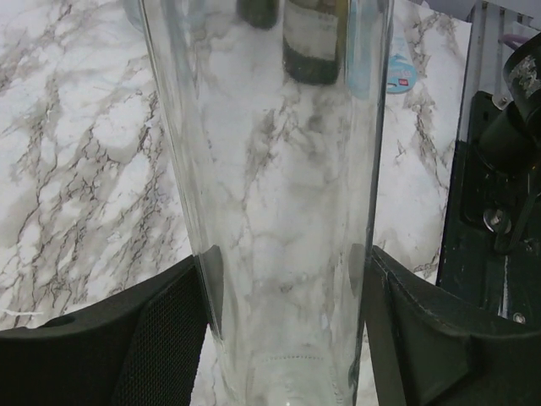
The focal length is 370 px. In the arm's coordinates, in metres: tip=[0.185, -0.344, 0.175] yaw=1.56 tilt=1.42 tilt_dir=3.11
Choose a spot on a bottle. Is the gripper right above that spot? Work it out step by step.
Bottle: pixel (313, 29)
Where the gripper would land: (287, 253)
Offset right in the image: about -0.007 m, after correcting for the viewing angle (in raw pixels, the point is right of the landing spot)
Offset up in the image: about 0.002 m
Image right, in the arm's axes = (cos(yaw), sin(yaw)) = (cos(1.56), sin(1.56)) = (0.011, 1.000)
Image up, in the arm's axes = (-sin(yaw), cos(yaw)) = (-1.000, 0.011)
Move = offset right * image right + offset up * image up = -0.007 * (0.011, 1.000) + 0.002 * (-1.000, 0.011) = (-0.002, -0.007) m
Goal = tip + move = (0.185, -0.344) + (-0.002, -0.007) = (0.183, -0.351) m
Length of the move = sqrt((-0.002)^2 + (-0.007)^2) = 0.007 m
Lined up (within 0.02 m)? 0.007 < 0.02, so yes
